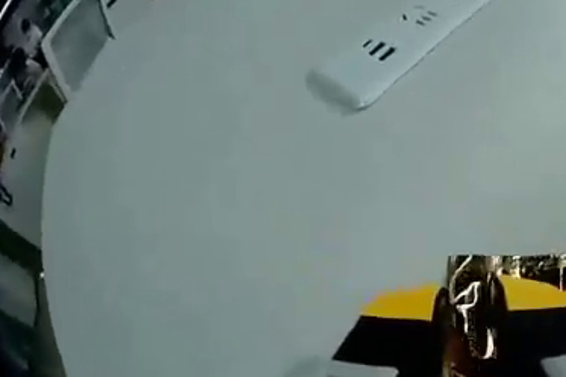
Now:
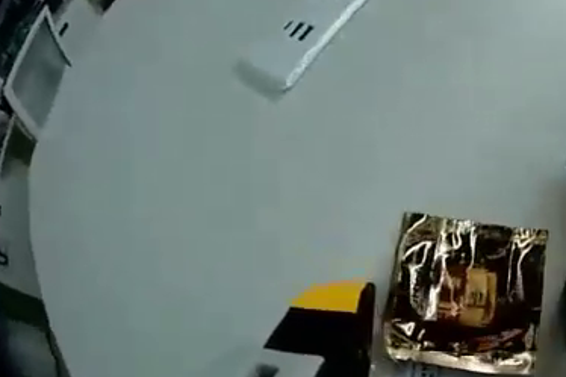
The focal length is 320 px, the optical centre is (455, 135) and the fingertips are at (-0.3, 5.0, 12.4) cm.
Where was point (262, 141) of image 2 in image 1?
[332, 156]
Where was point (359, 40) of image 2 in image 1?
[442, 70]
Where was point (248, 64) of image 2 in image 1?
[323, 77]
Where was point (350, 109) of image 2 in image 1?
[429, 138]
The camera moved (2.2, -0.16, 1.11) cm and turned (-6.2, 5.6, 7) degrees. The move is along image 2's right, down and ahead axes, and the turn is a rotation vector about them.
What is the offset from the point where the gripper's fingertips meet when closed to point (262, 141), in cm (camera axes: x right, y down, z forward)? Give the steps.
Match in image 1: (332, 156)
Lens distortion: too large to triangulate
Depth by eye ≈ 15.2 cm
Right of the camera ≈ -10.5 cm
Down from the camera ≈ 0.4 cm
From the fingertips = (right, down, depth) − fingertips = (-10.5, 0.4, 15.2) − (-0.3, 5.0, 12.4) = (-10.2, -4.6, 2.8) cm
Between the fingers? no
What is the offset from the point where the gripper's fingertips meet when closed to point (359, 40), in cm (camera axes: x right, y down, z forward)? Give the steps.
Match in image 1: (442, 70)
Lens distortion: too large to triangulate
Depth by eye ≈ 17.8 cm
Right of the camera ≈ -5.7 cm
Down from the camera ≈ -5.6 cm
From the fingertips = (right, down, depth) − fingertips = (-5.7, -5.6, 17.8) − (-0.3, 5.0, 12.4) = (-5.4, -10.6, 5.4) cm
Between the fingers? no
